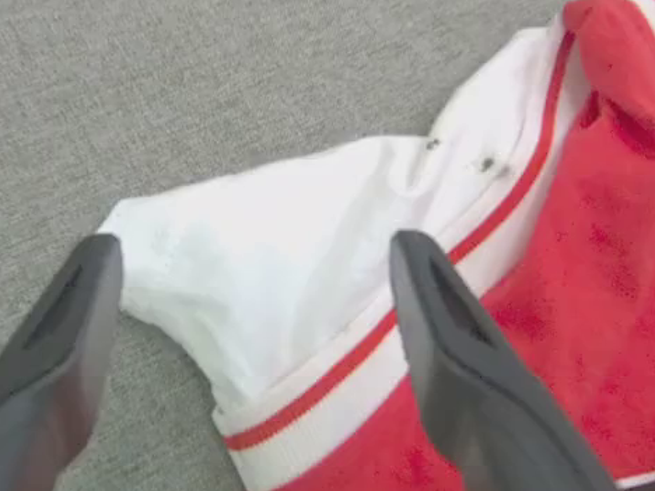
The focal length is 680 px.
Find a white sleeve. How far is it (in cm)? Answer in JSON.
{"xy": [254, 246], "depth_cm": 15.8}
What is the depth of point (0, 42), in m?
0.185
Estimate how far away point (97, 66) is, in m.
0.184
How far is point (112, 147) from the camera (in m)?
0.174
